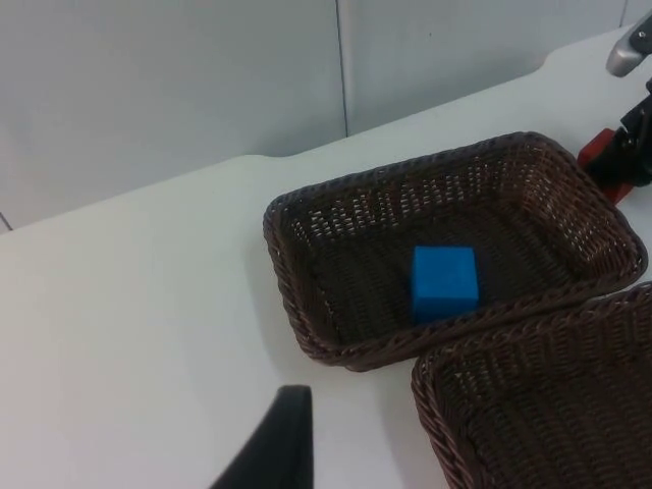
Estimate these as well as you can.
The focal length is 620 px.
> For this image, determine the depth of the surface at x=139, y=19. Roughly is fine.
575 millimeters
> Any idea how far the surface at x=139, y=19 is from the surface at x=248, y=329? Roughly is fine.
300 millimeters
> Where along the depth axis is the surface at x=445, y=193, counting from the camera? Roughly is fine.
613 millimeters
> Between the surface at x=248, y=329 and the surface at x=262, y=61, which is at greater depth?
the surface at x=262, y=61
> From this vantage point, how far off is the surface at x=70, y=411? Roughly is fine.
530 millimeters
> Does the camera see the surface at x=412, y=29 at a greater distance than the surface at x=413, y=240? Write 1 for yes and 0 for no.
1
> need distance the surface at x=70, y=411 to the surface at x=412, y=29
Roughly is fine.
527 millimeters
